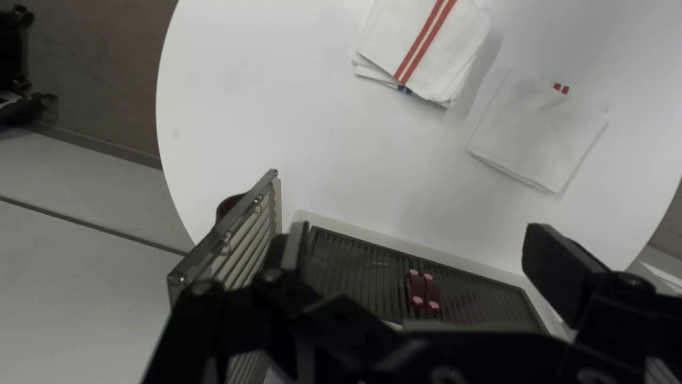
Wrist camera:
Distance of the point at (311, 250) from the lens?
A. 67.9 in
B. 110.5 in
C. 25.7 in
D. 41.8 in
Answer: C. 25.7 in
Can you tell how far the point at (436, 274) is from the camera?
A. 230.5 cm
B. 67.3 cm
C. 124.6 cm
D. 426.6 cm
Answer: B. 67.3 cm
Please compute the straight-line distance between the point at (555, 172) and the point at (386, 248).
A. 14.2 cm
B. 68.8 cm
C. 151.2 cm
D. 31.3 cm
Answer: D. 31.3 cm
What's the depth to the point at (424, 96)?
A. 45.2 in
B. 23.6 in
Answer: B. 23.6 in
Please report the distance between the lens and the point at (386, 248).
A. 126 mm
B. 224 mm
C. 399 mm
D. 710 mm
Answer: D. 710 mm
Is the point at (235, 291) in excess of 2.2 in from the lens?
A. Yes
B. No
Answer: A. Yes
